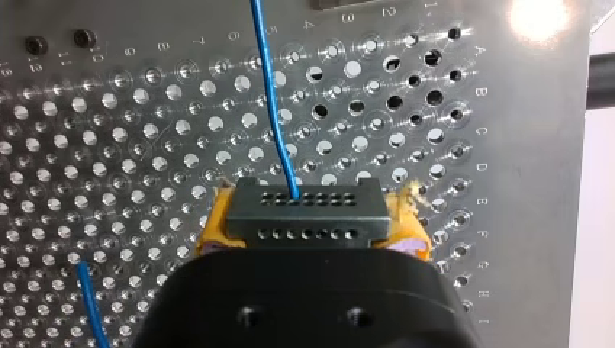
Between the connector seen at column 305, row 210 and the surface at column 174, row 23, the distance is 16.9 cm.
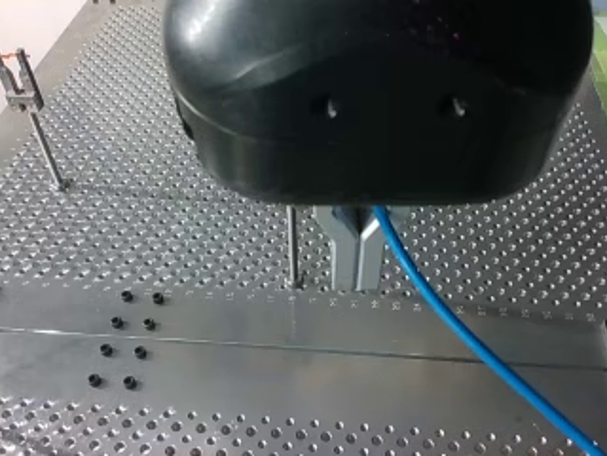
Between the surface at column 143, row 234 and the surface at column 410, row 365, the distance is 31.1 cm.
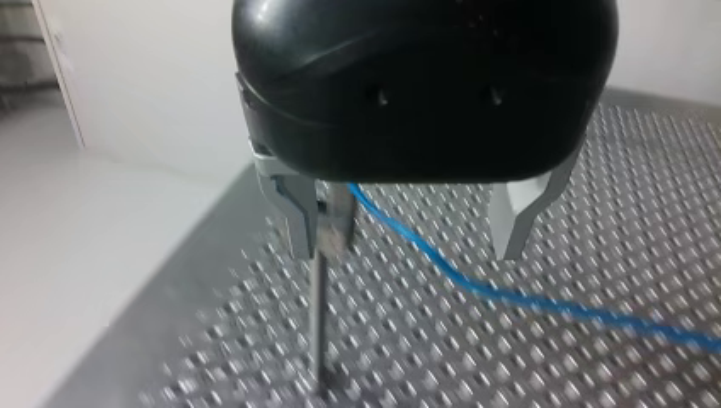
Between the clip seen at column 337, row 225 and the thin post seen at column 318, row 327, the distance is 7.4 cm.
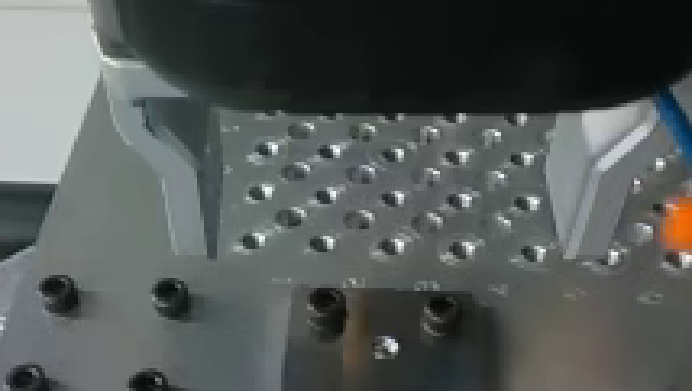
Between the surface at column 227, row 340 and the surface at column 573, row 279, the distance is 9.7 cm.
